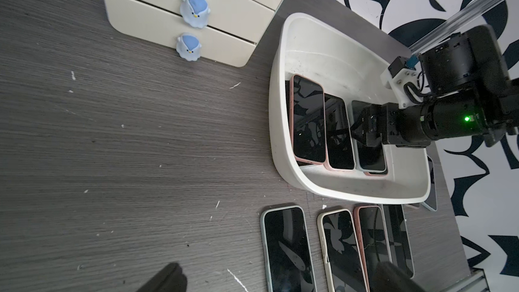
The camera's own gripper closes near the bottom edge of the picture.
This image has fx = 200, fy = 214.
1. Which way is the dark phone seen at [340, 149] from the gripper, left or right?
right
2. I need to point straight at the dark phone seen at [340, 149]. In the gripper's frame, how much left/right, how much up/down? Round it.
right 12 centimetres, down 7 centimetres
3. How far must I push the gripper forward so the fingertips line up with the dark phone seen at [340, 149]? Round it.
29 centimetres
